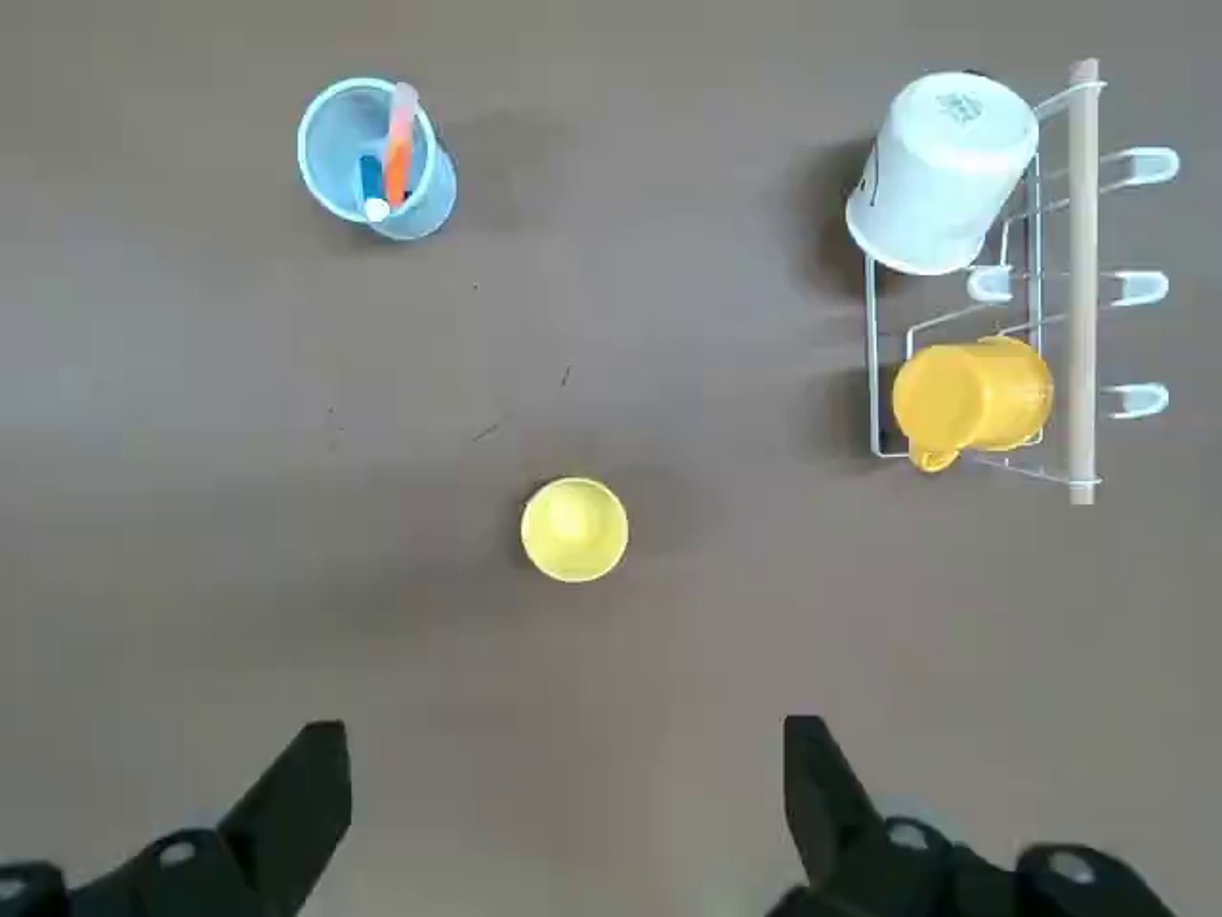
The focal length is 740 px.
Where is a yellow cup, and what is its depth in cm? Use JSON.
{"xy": [961, 396], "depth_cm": 44.3}
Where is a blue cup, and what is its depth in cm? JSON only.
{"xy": [346, 123], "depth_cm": 49.8}
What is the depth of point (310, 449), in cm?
60.3
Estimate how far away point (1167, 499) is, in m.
0.604
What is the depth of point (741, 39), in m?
0.554
